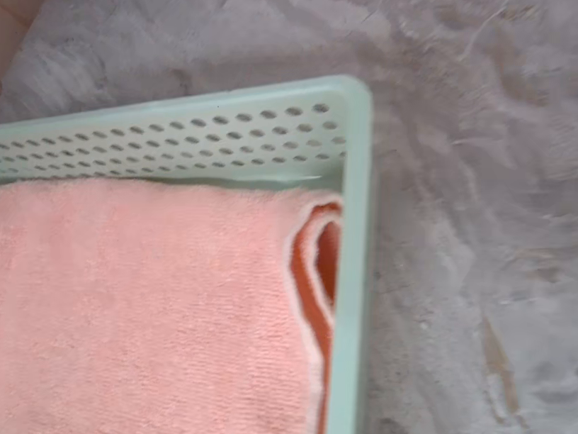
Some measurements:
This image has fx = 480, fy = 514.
Q: How much farther off is the surface at (x=154, y=380) than the surface at (x=517, y=301) (cm)? Answer in JSON.
A: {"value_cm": 5.3}
Q: I'm wondering how far the surface at (x=517, y=301) is from the surface at (x=154, y=380). (in cm) Answer in JSON.
A: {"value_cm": 21.2}
Q: Need depth of the surface at (x=128, y=299) from the camera. (in cm) Answer in JSON.
A: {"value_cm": 31.6}
Q: How far into the scene is the surface at (x=187, y=428), counting from the camera (cm)? Answer in JSON.
A: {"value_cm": 27.2}
Q: Say the depth of the surface at (x=408, y=101). (in cm) Answer in JSON.
A: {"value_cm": 29.8}
Q: the surface at (x=232, y=266) further than 10 cm from cam
Answer in JSON.
A: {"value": true}
